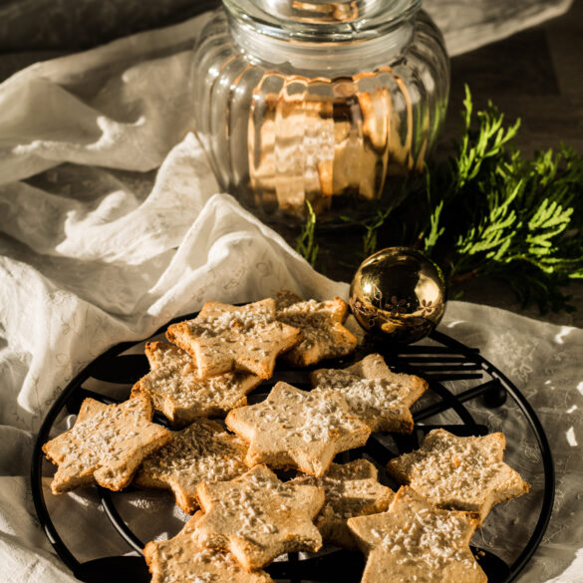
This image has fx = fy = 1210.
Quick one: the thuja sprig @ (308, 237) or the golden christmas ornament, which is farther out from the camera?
the thuja sprig
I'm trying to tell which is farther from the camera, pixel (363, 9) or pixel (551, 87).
pixel (551, 87)
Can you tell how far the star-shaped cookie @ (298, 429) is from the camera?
roughly 586 mm
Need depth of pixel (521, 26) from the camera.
roughly 949 mm
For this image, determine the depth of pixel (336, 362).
roughly 651 mm
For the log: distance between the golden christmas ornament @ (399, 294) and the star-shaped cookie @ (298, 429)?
roughly 91 mm
